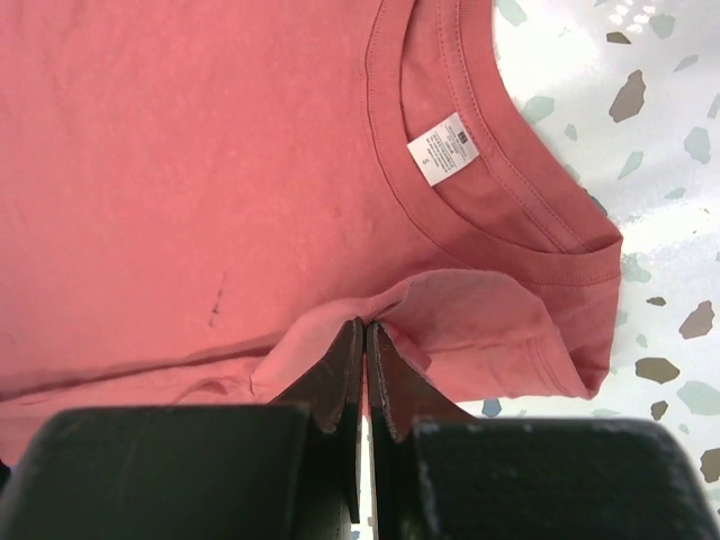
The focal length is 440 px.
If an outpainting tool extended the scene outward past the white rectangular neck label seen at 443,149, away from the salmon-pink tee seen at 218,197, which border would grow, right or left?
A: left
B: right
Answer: B
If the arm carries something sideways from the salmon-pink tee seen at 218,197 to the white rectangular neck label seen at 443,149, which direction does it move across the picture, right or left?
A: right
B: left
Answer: A
